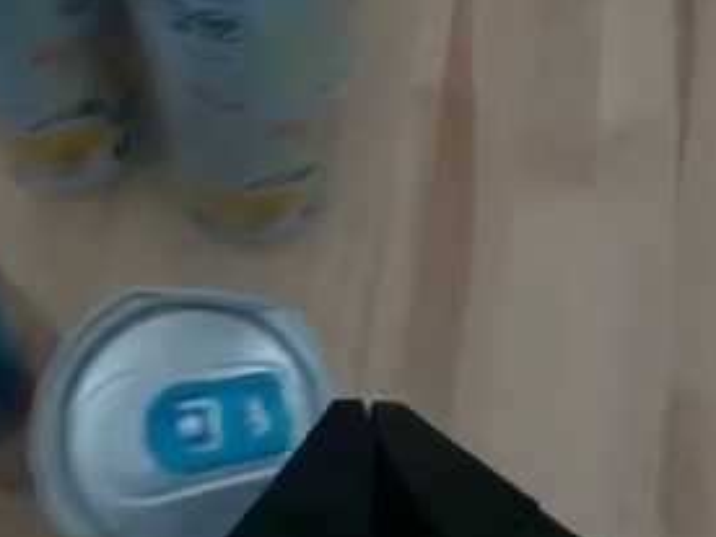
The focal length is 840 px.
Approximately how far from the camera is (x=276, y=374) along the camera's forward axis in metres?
0.144

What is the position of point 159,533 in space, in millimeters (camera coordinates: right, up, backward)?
(-33, -44, -135)

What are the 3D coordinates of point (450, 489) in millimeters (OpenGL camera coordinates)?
(8, -21, -78)

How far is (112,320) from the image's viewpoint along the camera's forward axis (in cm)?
14.3

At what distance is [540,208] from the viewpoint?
0.473 meters

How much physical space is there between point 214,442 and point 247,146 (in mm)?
100

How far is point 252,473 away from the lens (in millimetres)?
138

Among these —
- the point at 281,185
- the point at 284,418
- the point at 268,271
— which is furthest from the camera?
the point at 268,271

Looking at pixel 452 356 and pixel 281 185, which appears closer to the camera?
pixel 281 185

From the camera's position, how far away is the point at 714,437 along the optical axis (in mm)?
439

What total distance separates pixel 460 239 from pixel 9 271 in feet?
0.829

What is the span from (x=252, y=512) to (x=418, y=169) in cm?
41.1

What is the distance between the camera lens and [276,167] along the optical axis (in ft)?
0.769

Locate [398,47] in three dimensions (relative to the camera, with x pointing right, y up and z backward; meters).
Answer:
(0.015, 0.085, -0.330)

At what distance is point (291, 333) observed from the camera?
14.6cm

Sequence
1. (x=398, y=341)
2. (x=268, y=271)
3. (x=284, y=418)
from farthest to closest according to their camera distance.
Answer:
(x=398, y=341) → (x=268, y=271) → (x=284, y=418)

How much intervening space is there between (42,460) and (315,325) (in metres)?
0.155

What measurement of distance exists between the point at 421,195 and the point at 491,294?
0.220 ft

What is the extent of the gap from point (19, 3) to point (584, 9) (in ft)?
1.323

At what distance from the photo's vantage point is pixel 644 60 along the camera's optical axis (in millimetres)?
513

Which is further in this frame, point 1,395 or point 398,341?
point 398,341

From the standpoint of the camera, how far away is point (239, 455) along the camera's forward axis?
0.139m

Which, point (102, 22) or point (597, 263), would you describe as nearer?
point (102, 22)
